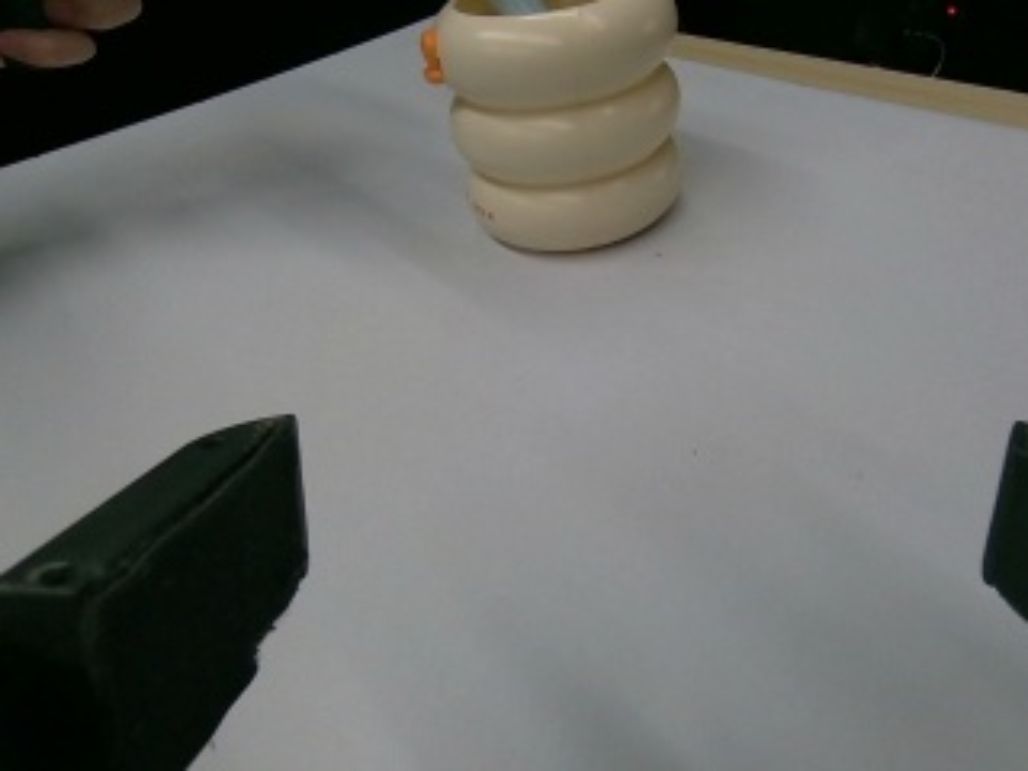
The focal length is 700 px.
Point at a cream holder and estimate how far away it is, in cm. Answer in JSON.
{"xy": [557, 75], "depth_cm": 26.2}
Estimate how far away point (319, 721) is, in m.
0.17
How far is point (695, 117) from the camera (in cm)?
41.2
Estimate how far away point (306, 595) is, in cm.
20.3
